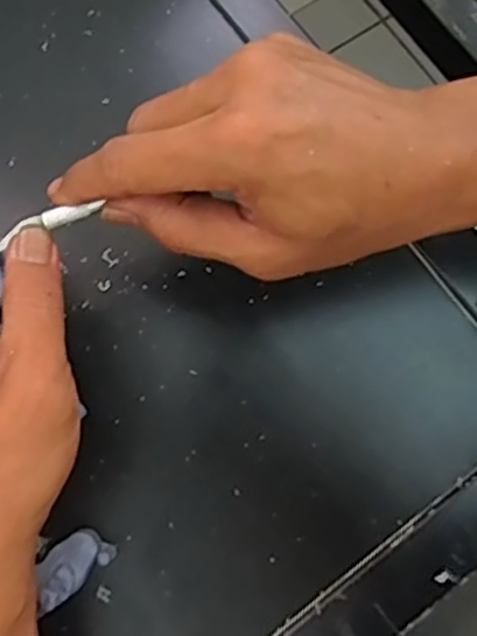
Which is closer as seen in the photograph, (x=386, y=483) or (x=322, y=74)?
(x=322, y=74)

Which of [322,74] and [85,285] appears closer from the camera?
[322,74]

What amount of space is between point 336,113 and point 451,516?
215mm

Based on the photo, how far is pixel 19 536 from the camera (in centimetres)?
26.9

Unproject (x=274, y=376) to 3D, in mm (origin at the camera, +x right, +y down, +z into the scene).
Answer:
(18, 28, 380)

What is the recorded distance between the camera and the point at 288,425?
0.375 m

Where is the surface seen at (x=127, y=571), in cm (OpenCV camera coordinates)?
(-5.3, 11.6, 36.1)

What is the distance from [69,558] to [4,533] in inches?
3.25

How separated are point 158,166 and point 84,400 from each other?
0.526 feet

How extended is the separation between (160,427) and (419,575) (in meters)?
0.138

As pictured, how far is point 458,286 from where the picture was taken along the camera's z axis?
38.8 cm

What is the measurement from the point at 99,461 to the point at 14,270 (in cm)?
12.5

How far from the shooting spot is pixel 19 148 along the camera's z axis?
1.264 feet

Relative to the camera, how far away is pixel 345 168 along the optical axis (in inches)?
9.77

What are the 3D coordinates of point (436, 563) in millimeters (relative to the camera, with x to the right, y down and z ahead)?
(92, 111, 365)

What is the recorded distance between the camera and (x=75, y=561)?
33.9 cm

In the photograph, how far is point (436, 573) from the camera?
36.4 centimetres

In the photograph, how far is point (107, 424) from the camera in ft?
1.211

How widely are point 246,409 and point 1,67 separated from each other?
237 millimetres

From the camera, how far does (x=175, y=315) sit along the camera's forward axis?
379 millimetres

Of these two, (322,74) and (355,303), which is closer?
(322,74)
